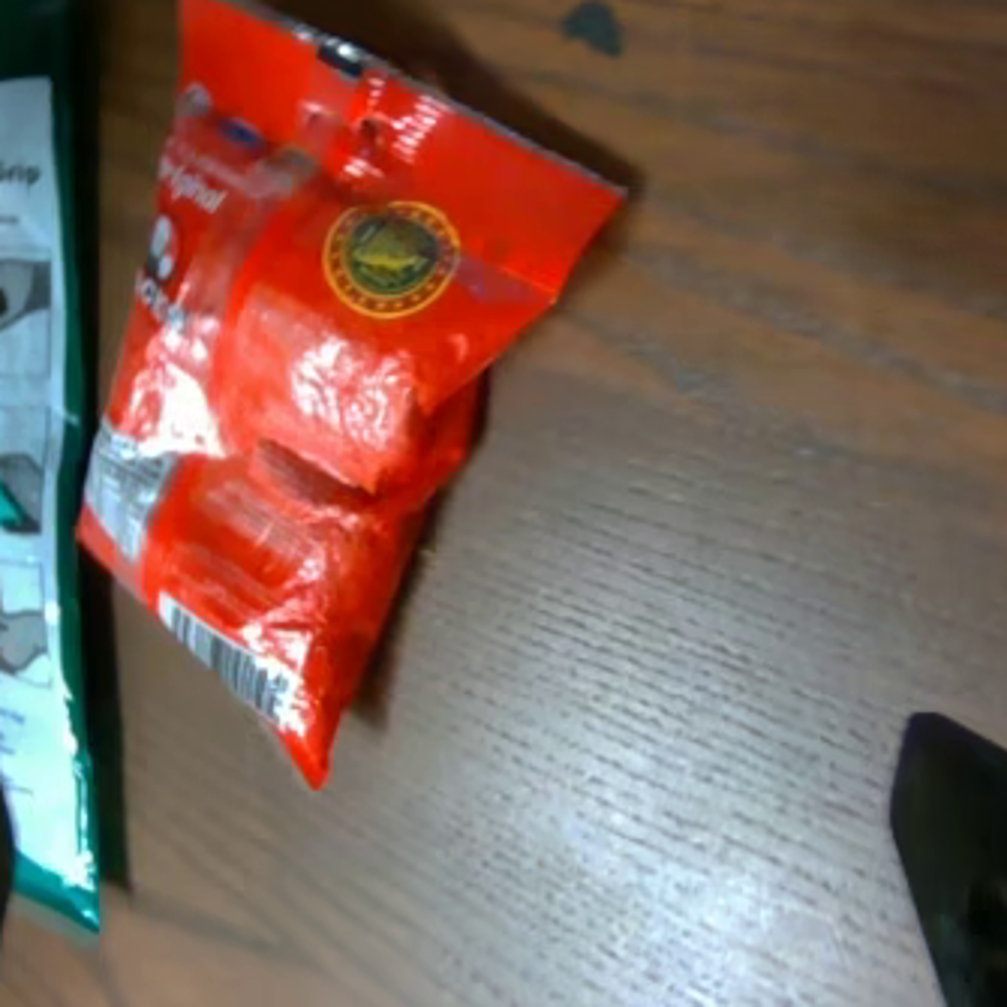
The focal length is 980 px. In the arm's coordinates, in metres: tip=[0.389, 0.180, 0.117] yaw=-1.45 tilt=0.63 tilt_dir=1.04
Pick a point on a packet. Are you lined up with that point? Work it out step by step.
Packet: at (371, 229)
Going straight down, the gripper lands at: (736, 598)
Offset right in the picture ~ -0.072 m
Offset up in the picture ~ 0.077 m
Picture right, in the arm's axes = (cos(yaw), sin(yaw)) = (cos(-1.45), sin(-1.45)) = (0.121, -0.993)
Picture up, in the arm's axes = (-sin(yaw), cos(yaw)) = (0.993, 0.121)
Move = offset right * picture right + offset up * picture up = -0.072 * (0.121, -0.993) + 0.077 * (0.993, 0.121) = (0.068, 0.081) m
Goal = tip + move = (0.389, 0.180) + (0.068, 0.081) = (0.457, 0.261) m
Length of the move = sqrt(0.068**2 + 0.081**2) = 0.106 m
Lined up (within 0.02 m)? 0.106 >= 0.02, so no
